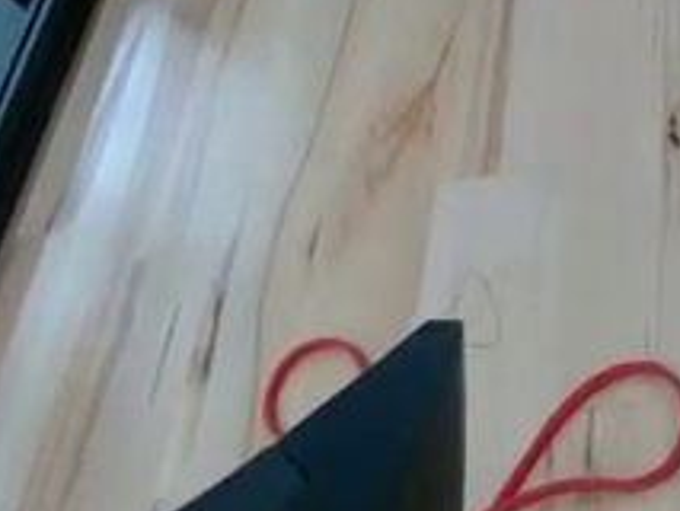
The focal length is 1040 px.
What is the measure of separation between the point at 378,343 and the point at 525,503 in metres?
0.070

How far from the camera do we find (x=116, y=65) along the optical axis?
463 mm

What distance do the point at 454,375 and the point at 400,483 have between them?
2.6cm

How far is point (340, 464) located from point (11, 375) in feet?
1.132

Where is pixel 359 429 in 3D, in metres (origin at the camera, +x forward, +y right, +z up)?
(0.080, 0.002, -0.013)

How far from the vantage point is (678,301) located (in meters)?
0.226

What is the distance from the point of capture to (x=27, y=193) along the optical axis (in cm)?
46.0

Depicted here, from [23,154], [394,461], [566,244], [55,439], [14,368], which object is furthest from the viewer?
[23,154]

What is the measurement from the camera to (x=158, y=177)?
39.6cm

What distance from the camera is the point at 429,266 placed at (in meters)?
0.283

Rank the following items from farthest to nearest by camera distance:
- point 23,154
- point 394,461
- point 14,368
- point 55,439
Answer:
point 23,154, point 14,368, point 55,439, point 394,461

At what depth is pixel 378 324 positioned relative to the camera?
286mm

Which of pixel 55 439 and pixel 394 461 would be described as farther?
pixel 55 439

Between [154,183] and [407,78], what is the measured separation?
0.116 m

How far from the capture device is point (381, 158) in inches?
12.49

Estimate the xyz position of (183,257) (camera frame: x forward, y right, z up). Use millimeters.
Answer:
(361, -51, 0)

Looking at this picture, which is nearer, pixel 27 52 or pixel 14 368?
pixel 14 368

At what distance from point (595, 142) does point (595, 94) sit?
0.63 inches

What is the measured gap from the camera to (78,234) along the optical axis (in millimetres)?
414

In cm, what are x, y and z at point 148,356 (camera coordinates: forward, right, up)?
(34.9, -6.0, -3.2)

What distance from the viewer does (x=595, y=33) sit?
28.1cm

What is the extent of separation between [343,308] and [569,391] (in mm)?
83

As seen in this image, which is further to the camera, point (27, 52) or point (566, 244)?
point (27, 52)
